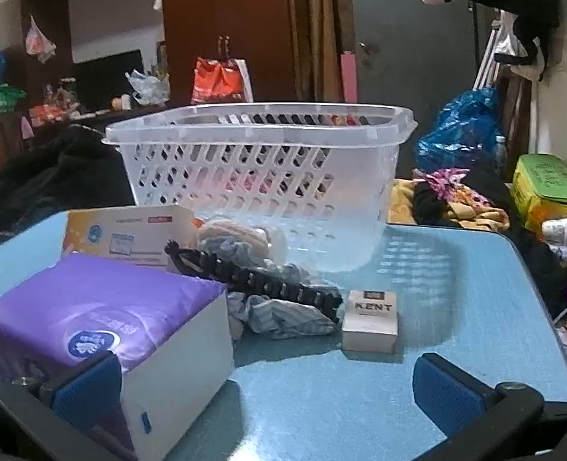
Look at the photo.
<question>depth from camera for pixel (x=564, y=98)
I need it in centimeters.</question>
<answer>119.1</answer>
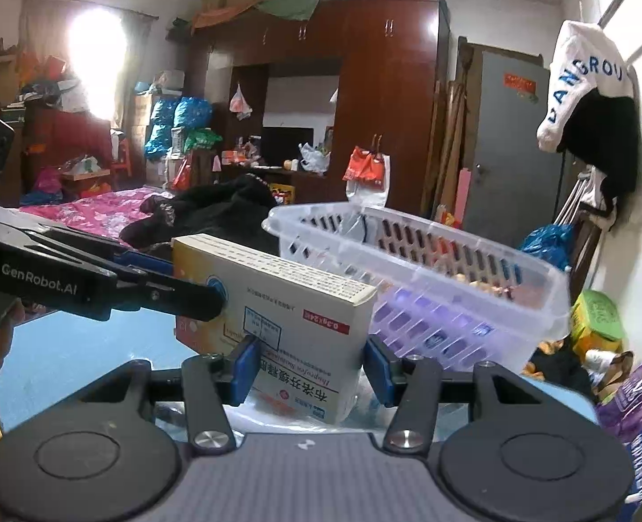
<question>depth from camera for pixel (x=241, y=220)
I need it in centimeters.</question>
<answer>136.0</answer>
